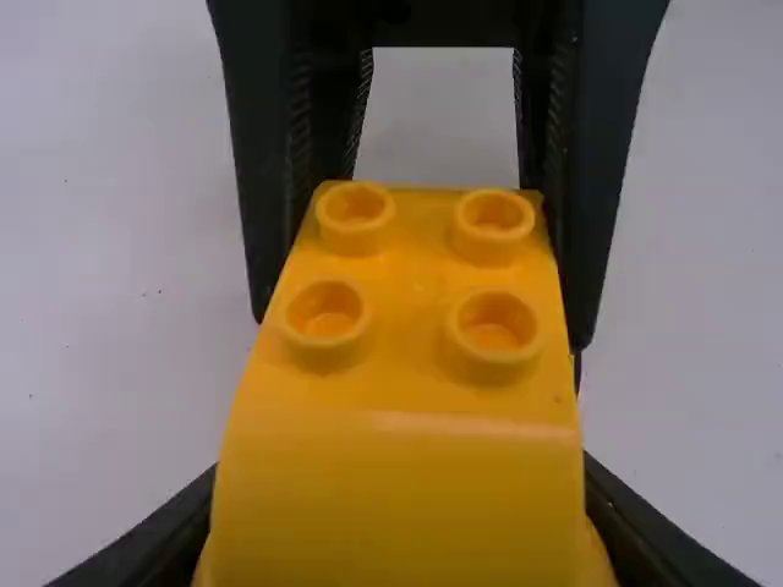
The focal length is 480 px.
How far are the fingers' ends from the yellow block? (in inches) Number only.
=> 2.0
